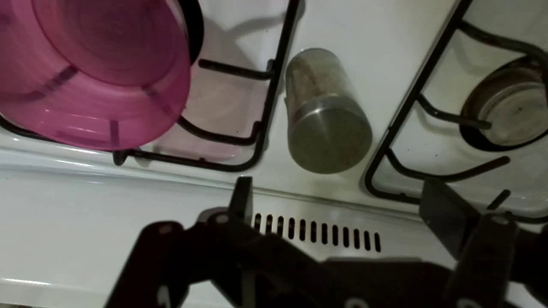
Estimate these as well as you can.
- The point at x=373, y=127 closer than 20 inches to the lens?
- yes
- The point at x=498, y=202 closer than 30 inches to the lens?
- yes
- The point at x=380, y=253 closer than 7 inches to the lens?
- no
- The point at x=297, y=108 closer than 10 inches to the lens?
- yes
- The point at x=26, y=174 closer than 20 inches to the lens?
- yes
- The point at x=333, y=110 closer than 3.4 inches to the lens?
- no
